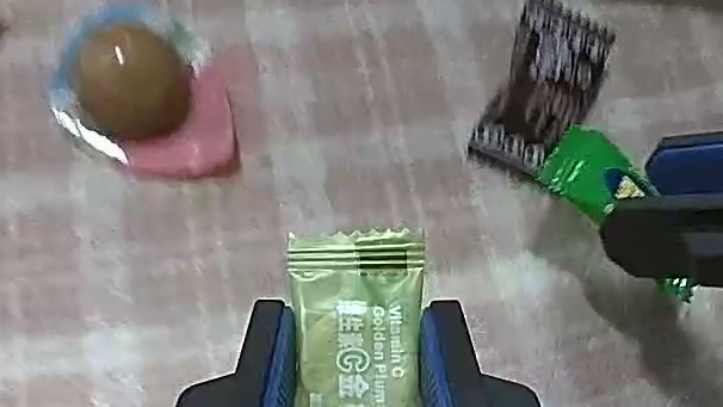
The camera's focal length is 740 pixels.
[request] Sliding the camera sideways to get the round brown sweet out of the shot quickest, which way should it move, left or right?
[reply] right
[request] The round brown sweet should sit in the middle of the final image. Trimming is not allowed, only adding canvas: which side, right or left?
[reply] left
